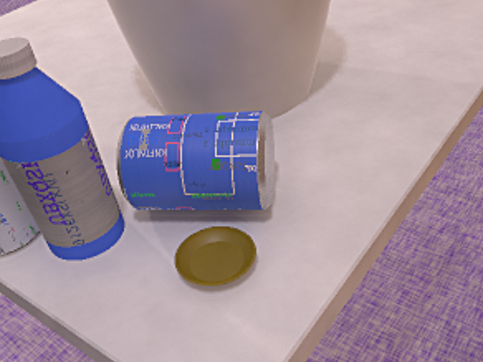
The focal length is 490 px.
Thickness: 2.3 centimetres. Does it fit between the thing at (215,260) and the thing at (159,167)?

No.

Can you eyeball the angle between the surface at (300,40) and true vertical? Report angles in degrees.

Approximately 12°.

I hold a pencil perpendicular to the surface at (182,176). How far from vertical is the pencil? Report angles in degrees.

Approximately 69°.

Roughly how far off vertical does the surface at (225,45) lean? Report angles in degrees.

Approximately 11°.

